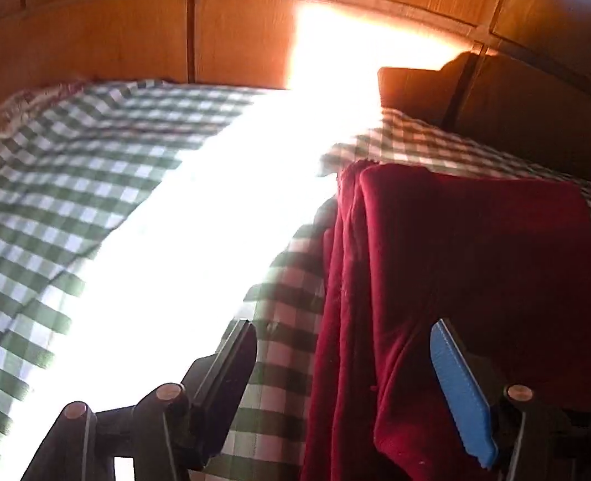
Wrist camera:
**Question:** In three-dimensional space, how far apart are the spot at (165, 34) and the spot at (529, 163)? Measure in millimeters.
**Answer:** 638 millimeters

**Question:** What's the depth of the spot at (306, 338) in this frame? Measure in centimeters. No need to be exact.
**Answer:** 24 centimeters

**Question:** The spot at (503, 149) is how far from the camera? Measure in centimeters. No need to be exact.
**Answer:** 51 centimeters

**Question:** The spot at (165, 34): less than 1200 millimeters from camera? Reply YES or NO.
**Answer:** YES

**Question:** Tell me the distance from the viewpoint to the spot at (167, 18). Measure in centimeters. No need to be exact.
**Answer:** 45 centimeters

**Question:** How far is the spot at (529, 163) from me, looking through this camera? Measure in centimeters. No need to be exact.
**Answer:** 45 centimeters

